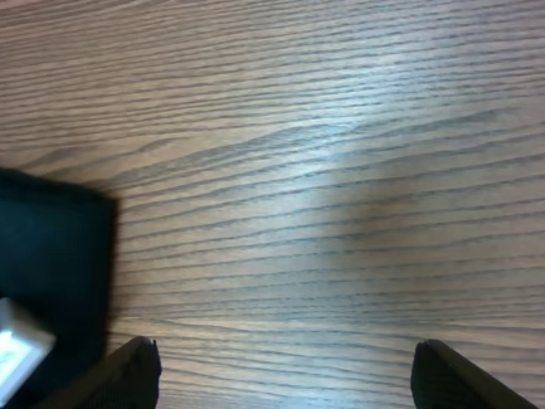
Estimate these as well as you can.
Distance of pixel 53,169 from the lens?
Roughly 281 millimetres from the viewpoint.

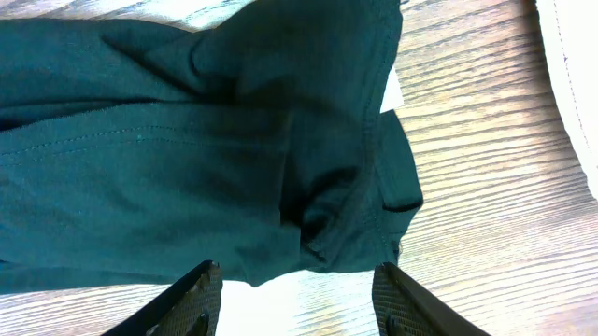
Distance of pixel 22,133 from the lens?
Roughly 157 millimetres from the viewpoint.

